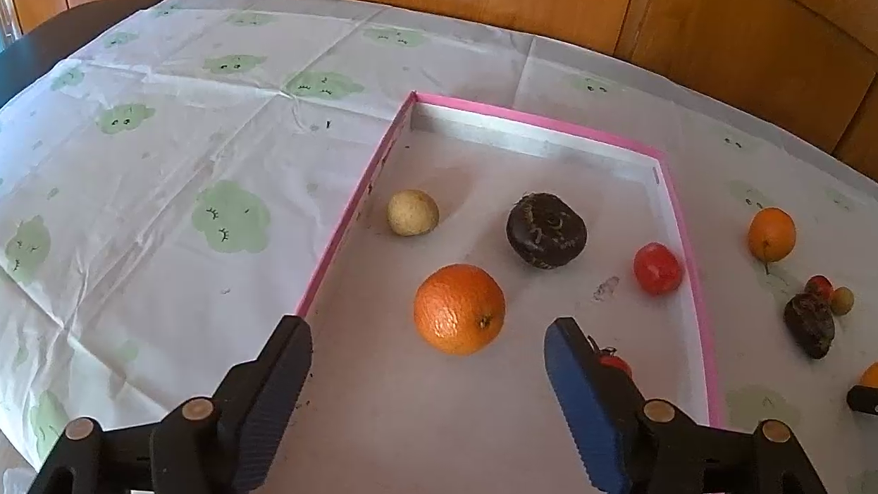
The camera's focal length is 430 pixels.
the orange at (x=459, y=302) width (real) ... 0.038m
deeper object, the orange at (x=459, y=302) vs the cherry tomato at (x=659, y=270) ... the cherry tomato
